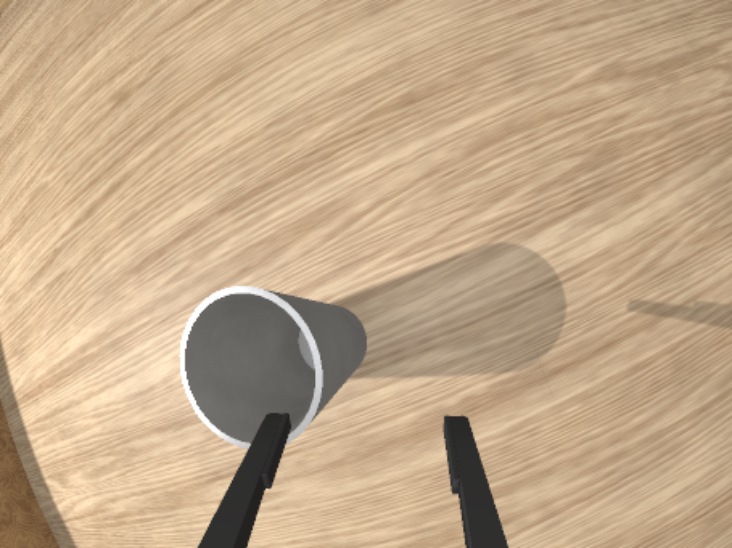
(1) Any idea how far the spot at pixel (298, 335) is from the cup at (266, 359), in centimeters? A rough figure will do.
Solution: 4 centimeters.
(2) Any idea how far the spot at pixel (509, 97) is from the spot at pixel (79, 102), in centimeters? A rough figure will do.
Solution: 45 centimeters.
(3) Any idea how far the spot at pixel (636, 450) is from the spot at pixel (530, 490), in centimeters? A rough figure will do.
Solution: 8 centimeters.
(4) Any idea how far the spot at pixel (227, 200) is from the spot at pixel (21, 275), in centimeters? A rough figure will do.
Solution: 32 centimeters.
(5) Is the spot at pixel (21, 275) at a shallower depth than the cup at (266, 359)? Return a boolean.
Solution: False
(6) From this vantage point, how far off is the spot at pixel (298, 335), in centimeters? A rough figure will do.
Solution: 28 centimeters.
